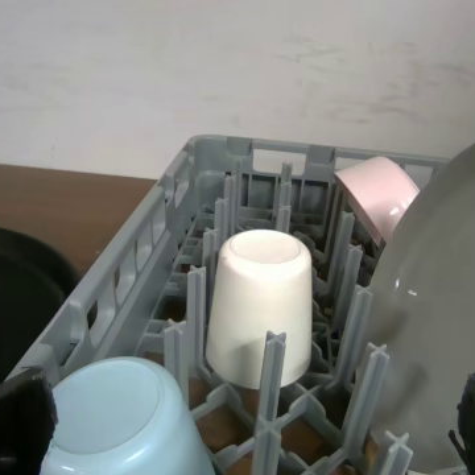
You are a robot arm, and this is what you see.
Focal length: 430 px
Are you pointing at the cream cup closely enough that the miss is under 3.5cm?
no

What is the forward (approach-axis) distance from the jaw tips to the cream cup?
14.4cm

